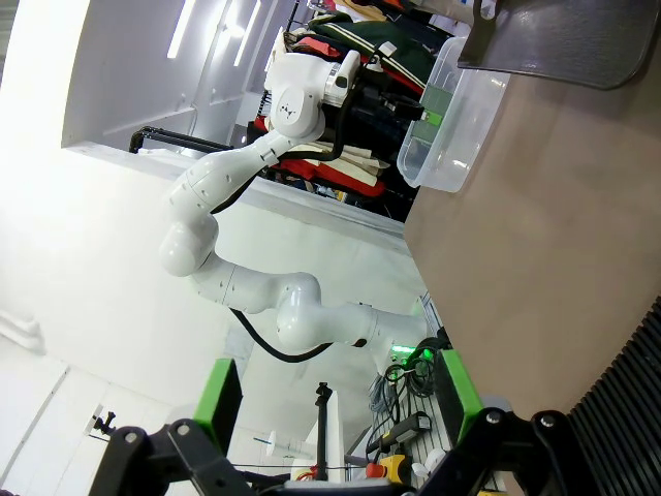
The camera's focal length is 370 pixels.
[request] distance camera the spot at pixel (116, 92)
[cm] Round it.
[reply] Approx. 205cm.
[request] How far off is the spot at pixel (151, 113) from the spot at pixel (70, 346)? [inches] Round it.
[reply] Approx. 78in.
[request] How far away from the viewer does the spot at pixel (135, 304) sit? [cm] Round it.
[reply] Approx. 211cm.
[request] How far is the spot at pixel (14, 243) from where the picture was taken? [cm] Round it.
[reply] Approx. 191cm.
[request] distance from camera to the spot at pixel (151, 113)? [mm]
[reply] Approx. 2709mm.
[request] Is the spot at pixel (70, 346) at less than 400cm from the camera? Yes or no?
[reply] Yes.
